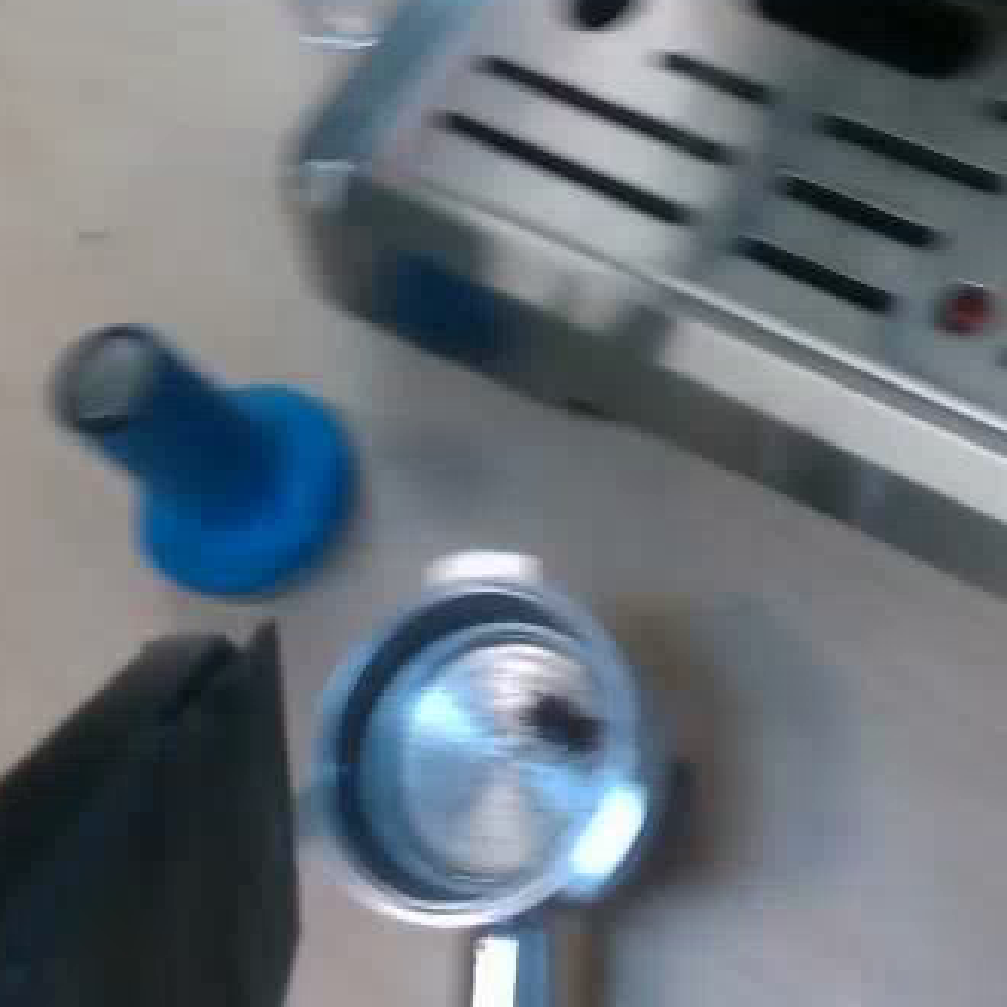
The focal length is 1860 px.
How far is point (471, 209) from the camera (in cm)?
38.9
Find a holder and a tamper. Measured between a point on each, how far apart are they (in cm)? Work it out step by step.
Holder: at (483, 779), depth ≈ 34.3 cm
Tamper: at (224, 474), depth ≈ 39.9 cm
Offset in the image plane ≈ 8.0 cm
Depth offset = 39.9 - 34.3 = 5.6 cm
Total distance = √(offset in the image plane² + depth offset²) = √(8.0² + 5.6²) = 9.8 cm
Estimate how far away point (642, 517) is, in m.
0.409
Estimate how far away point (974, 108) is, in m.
0.370
